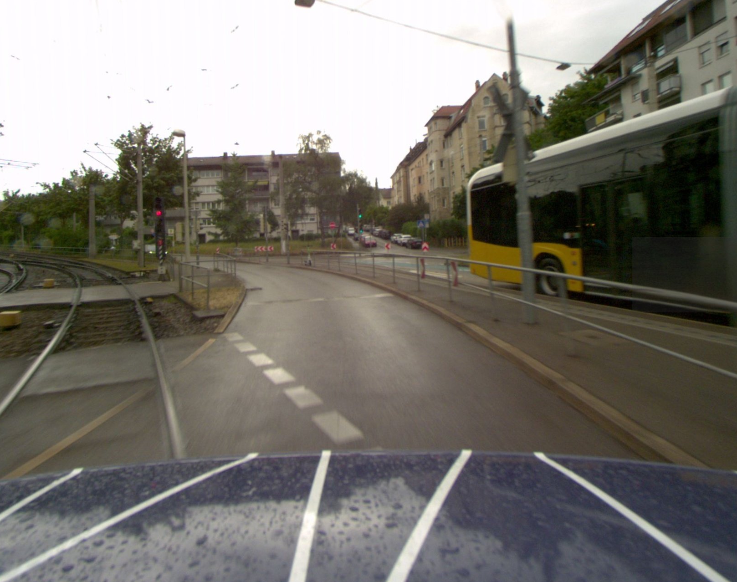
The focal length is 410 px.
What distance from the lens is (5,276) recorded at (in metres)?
21.3

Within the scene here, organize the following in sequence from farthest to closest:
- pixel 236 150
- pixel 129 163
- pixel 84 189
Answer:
pixel 236 150, pixel 84 189, pixel 129 163

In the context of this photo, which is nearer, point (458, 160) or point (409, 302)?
point (409, 302)

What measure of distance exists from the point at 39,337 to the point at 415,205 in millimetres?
71699

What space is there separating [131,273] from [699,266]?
22.5 metres

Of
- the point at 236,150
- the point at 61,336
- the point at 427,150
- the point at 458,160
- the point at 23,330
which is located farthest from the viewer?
the point at 427,150

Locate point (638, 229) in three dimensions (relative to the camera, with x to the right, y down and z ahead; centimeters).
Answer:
(576, -140, 956)

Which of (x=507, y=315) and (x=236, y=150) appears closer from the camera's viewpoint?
(x=507, y=315)

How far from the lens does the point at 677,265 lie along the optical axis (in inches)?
258

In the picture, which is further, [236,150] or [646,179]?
[236,150]

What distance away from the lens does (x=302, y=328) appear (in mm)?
7954

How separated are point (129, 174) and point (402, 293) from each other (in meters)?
25.0

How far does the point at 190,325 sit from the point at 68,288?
1138cm

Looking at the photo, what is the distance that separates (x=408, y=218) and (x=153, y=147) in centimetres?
5200

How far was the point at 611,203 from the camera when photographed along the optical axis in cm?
748

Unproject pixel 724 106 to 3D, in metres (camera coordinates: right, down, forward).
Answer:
(4.59, -2.44, 5.69)

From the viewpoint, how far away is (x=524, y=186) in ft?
20.7

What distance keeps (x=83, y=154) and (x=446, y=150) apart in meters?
55.3

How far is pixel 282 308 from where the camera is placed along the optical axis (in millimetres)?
10080

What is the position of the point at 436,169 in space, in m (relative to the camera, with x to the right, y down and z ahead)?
(10.47, -19.68, 66.23)

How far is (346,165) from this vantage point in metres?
49.7

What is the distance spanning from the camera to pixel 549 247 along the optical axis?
9.02 meters

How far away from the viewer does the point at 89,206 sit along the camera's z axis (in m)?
40.3
